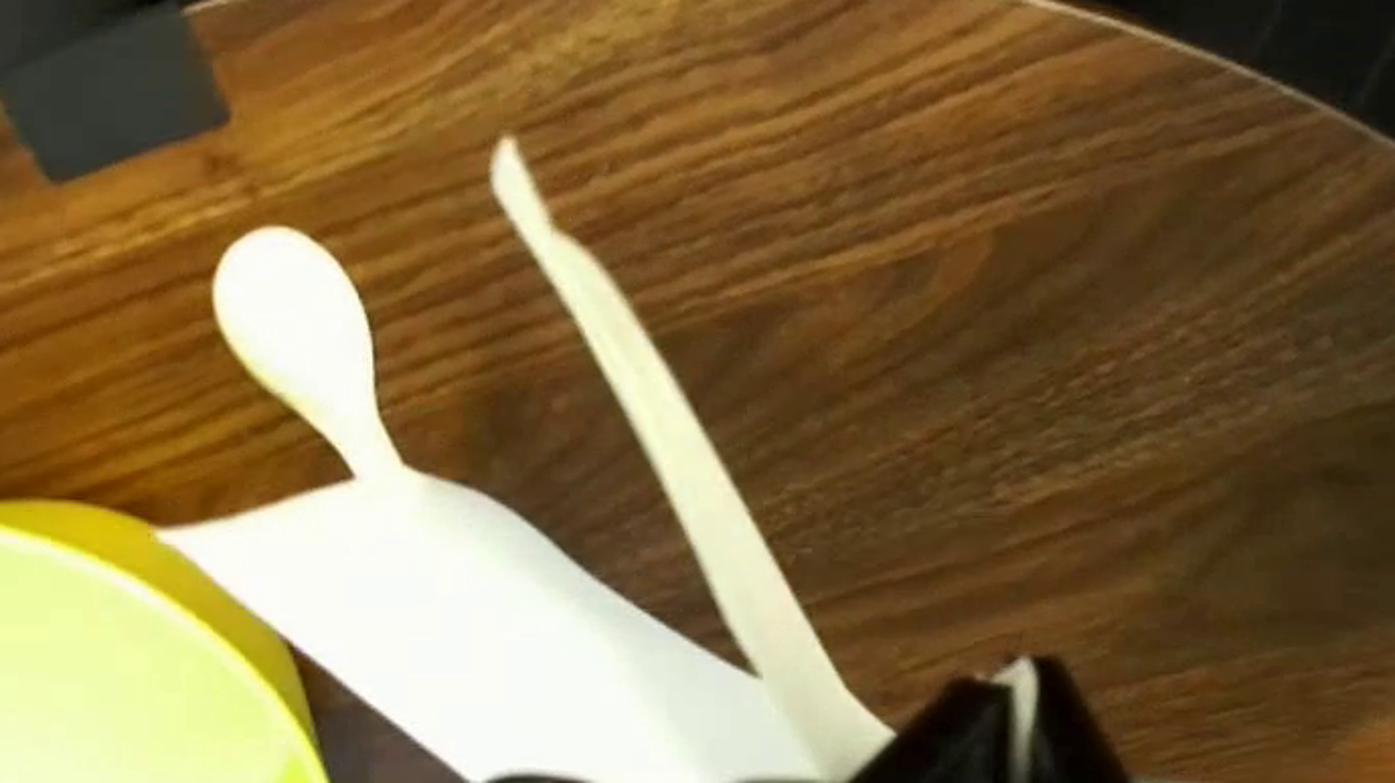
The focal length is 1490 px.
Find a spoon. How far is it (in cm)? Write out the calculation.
Pixel: (288, 306)
Edge pixels: (241, 239), (397, 473)
Apparent span = √((397 − 241)² + (473 − 239)²) = 281 px
Actual span ≈ 7.0 cm
Depth = focal length × actual span / apparent span = 1490 × 7.0 / 281 = 37.1 cm
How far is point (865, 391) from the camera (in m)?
0.378
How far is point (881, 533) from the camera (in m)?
0.398
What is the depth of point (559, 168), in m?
0.353
